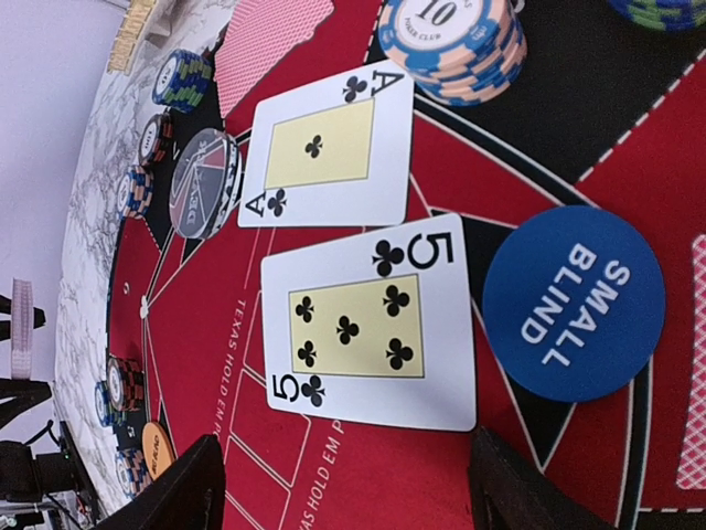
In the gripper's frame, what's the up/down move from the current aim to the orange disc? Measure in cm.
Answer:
Move 11.5 centimetres down.
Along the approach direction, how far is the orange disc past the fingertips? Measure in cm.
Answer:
7.4 centimetres forward.
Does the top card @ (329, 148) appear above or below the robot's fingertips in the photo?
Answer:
The top card @ (329, 148) appears above the robot's fingertips in the photo.
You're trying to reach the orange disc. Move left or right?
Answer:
Left for the orange disc.
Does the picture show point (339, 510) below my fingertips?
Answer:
Yes.
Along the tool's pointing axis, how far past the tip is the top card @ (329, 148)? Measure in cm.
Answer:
8.5 centimetres more.
